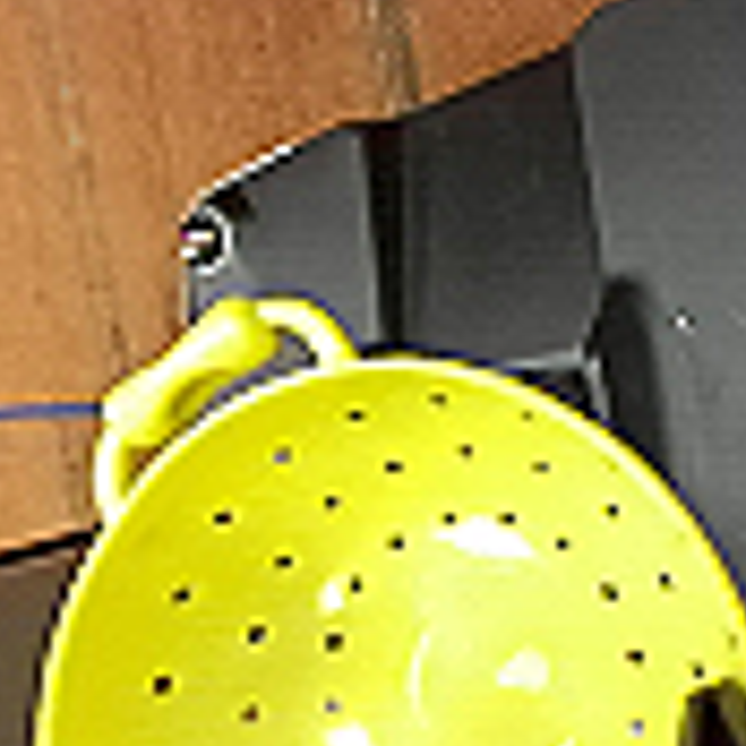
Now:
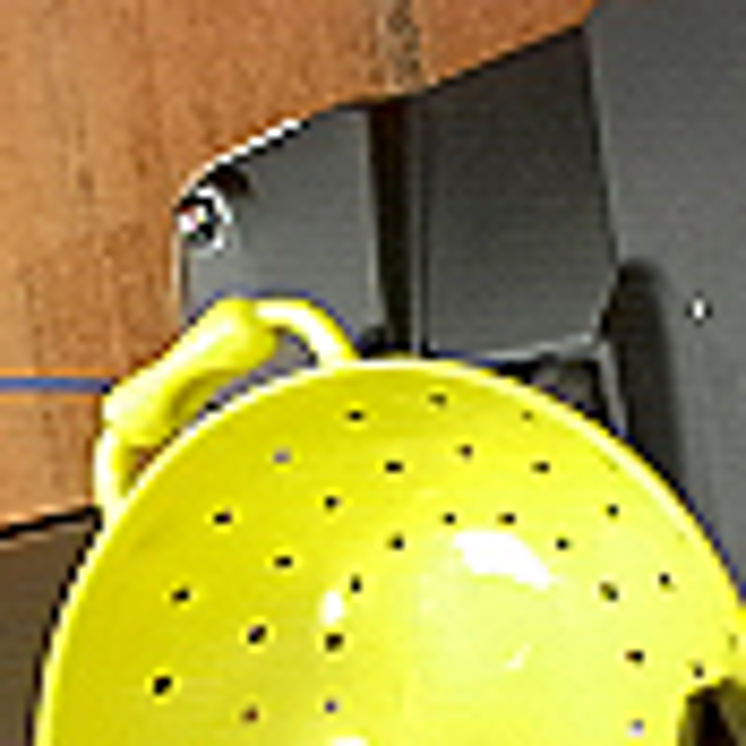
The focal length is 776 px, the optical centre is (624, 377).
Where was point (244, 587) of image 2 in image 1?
moved
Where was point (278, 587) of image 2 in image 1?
moved
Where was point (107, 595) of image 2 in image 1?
on the gripper
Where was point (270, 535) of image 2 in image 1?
moved
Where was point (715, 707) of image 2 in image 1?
on the gripper
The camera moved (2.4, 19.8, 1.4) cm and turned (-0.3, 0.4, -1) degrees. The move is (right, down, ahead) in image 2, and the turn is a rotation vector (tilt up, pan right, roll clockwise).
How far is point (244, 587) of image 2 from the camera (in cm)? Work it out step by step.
Match in image 1: it moved, so can't triangulate
Depth ≈ 13.6 cm
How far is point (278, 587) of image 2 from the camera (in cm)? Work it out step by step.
Match in image 1: it moved, so can't triangulate
Depth ≈ 13.9 cm
